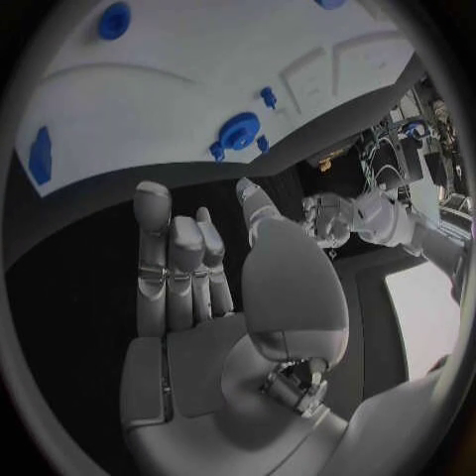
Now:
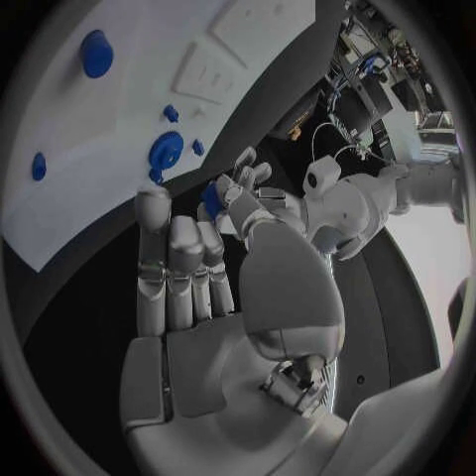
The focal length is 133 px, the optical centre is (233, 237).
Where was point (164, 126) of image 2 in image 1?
[254, 105]
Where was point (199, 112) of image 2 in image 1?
[283, 111]
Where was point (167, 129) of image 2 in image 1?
[252, 110]
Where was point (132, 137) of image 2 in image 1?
[222, 94]
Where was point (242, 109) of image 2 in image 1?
[307, 127]
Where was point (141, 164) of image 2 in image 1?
[208, 132]
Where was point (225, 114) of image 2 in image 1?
[295, 125]
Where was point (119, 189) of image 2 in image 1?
[174, 146]
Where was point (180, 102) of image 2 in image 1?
[278, 92]
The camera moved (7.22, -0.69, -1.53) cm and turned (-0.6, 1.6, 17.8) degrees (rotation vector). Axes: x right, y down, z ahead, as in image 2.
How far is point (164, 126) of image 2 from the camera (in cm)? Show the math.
Match in image 1: (254, 105)
Lens distortion: too large to triangulate
Estimated depth: about 14.1 cm
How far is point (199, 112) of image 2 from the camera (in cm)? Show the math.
Match in image 1: (283, 111)
Lens distortion: too large to triangulate
Estimated depth: about 17.1 cm
